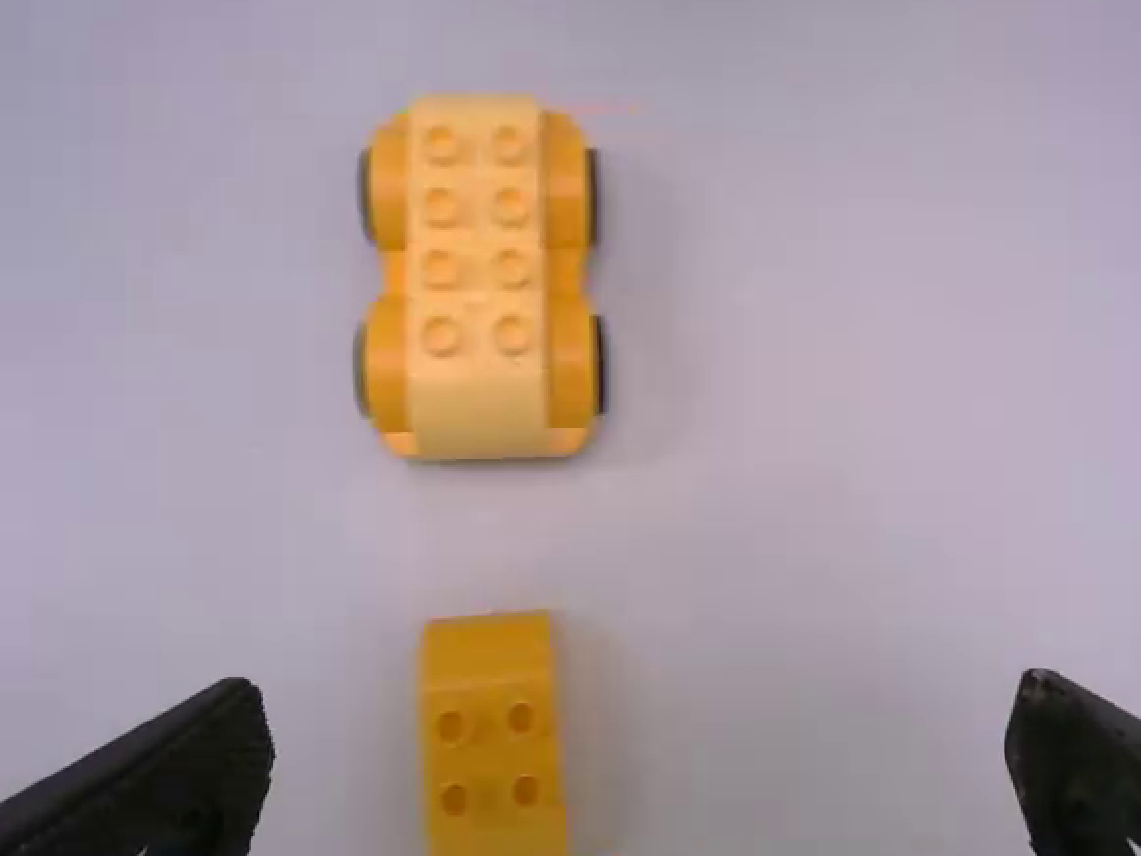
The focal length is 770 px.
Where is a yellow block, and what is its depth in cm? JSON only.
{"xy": [495, 811], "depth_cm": 17.3}
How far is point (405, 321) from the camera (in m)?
0.180
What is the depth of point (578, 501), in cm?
21.0
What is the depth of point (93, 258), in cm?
21.0
